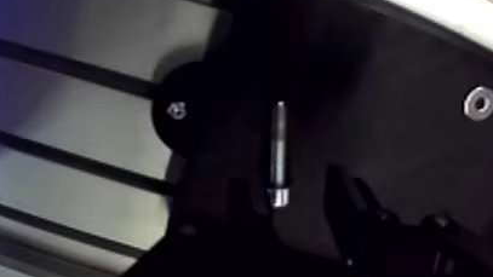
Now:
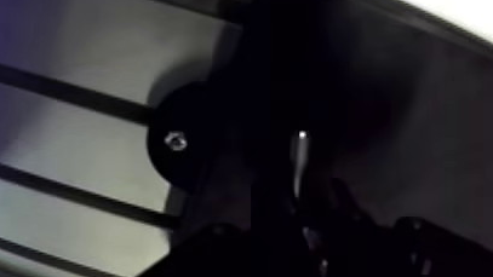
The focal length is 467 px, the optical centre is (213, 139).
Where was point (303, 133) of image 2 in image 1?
[281, 103]
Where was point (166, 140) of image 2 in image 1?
[168, 111]
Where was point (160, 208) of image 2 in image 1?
[161, 176]
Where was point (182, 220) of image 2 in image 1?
[180, 187]
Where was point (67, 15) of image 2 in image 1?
[85, 3]
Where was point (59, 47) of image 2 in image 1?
[78, 31]
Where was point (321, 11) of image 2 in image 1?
[298, 0]
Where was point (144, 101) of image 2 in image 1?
[150, 77]
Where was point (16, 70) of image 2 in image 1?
[38, 52]
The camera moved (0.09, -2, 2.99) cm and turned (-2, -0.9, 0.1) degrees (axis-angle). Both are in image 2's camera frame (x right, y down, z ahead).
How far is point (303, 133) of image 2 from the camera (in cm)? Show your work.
Same point in image 1: (281, 103)
Lens distortion: small
With the camera's turn undone = (281, 103) rotated by (2, 0.9, -0.1) degrees = (289, 86)
Disparity in y = 86 − 133 = -47 px
Pixels from centre = 86 − 139 = -53 px
Depth = (focal length × move down − pixels from centre × move ahead) / disparity = (467 × (-2) − (-53) × 2.99) / (-47) = (-934 − (-158.47)) / (-47) = -775.53 / (-47) = 16.5 cm
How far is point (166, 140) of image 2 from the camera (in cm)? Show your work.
Same point in image 1: (168, 111)
Lens distortion: small
With the camera's turn undone = (168, 111) rotated by (2, 0.9, -0.1) degrees = (175, 95)
Disparity in y = 95 − 140 = -45 px
Pixels from centre = 95 − 139 = -44 px
Depth = (focal length × move down − pixels from centre × move ahead) / disparity = (467 × (-2) − (-44) × 2.99) / (-45) = (-934 − (-131.56)) / (-45) = -802.44 / (-45) = 17.8 cm
